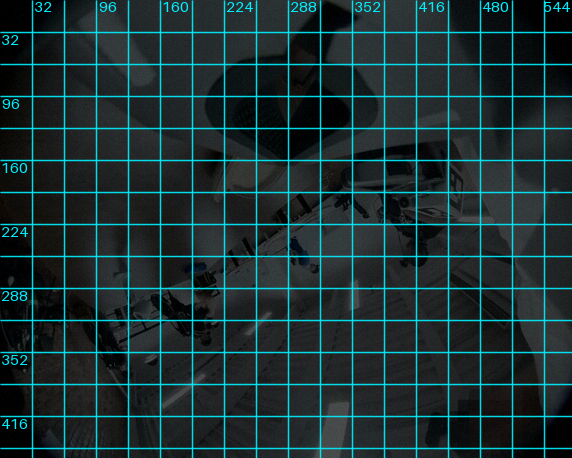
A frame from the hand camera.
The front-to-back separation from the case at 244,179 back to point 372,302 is 8.4 feet.
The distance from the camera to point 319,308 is 13.9 feet.
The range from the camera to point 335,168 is 8.9 feet.
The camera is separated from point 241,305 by 17.5 feet.
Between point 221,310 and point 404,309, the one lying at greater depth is point 221,310.
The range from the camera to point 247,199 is 1.5 feet.
